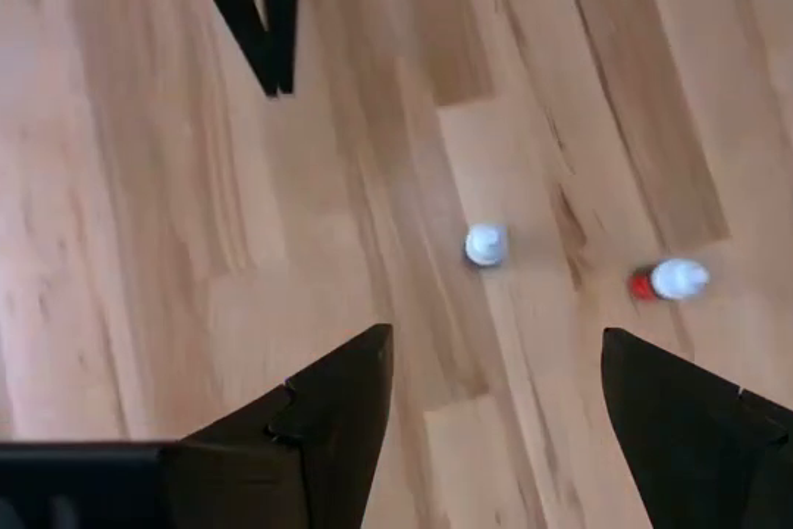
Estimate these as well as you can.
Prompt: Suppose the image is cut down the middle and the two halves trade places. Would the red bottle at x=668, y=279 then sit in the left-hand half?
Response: yes

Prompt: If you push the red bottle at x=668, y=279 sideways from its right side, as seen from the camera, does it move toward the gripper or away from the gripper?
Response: toward the gripper

